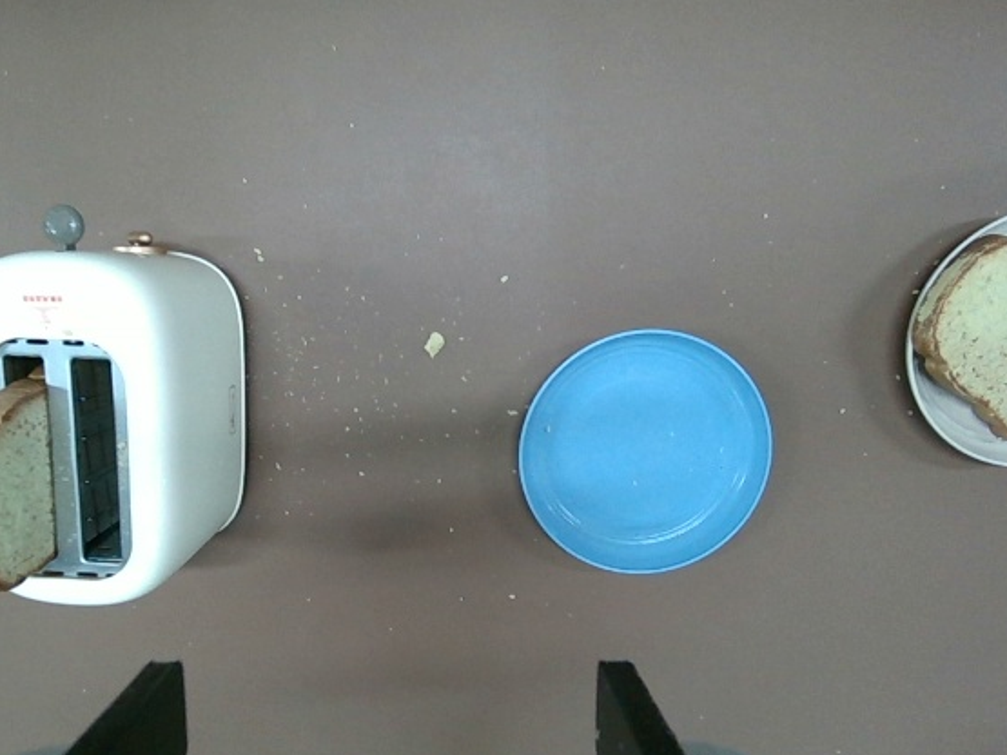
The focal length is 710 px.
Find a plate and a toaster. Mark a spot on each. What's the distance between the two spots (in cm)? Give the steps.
Plate: at (646, 429), depth ≈ 56.9 cm
Toaster: at (131, 329), depth ≈ 41.1 cm
Offset across the image ≈ 35.4 cm
Depth offset = 56.9 - 41.1 = 15.8 cm
Distance = √(offset across the image² + depth offset²) = √(35.4² + 15.8²) = 38.8 cm
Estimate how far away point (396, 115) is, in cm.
53.5
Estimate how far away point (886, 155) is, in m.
0.53
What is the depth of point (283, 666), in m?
0.63
